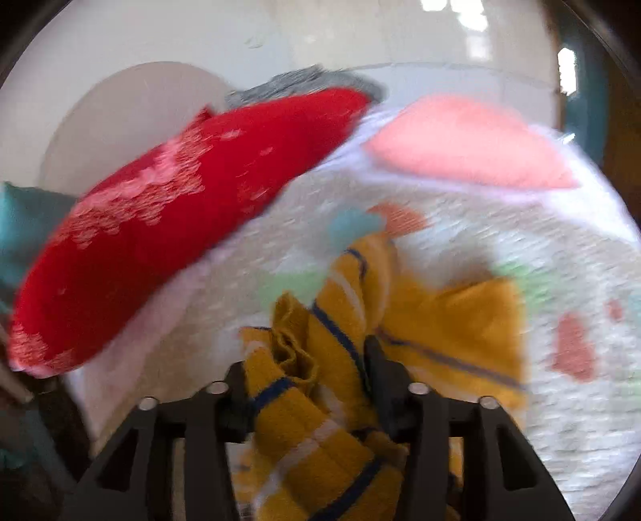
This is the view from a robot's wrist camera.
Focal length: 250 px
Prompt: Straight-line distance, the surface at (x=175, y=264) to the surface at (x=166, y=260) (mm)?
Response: 23 millimeters

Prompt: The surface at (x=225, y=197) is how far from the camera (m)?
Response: 0.397 meters

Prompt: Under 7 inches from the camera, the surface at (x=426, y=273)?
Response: no

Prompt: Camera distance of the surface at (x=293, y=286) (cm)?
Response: 32.6 centimeters

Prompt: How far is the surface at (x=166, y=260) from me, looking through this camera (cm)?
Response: 38.3 centimeters

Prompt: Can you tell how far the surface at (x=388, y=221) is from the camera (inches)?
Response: 14.2 inches

